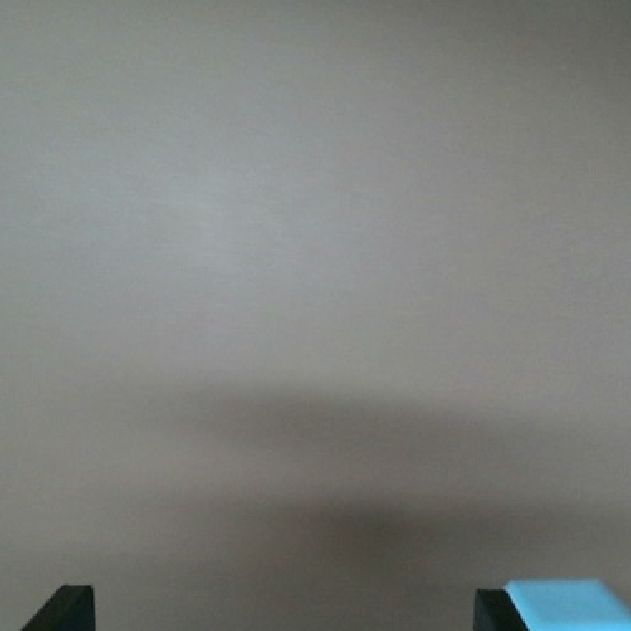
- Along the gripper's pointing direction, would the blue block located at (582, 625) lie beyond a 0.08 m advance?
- Yes.
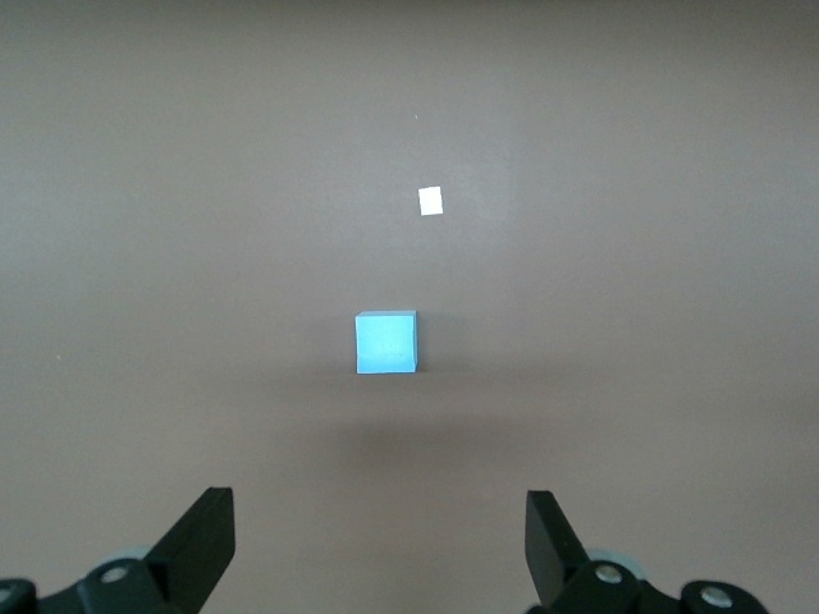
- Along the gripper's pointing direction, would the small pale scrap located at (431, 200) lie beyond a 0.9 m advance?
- No.
